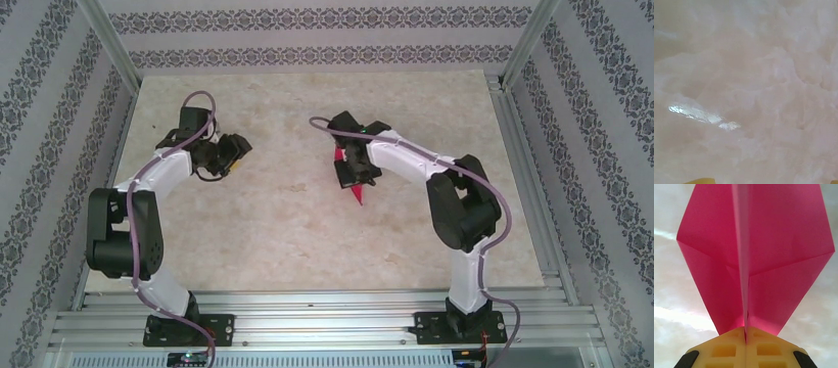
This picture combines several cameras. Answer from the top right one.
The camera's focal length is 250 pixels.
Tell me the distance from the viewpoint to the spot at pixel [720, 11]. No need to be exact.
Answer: Approximately 17 centimetres.
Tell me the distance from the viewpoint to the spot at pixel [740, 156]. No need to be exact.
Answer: Approximately 20 centimetres.
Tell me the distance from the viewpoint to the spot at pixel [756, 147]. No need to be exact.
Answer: Approximately 20 centimetres.
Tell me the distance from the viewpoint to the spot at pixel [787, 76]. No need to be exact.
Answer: Approximately 21 centimetres.
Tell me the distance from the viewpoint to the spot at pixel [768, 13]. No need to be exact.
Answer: Approximately 19 centimetres.
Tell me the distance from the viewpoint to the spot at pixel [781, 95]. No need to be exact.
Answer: Approximately 21 centimetres.
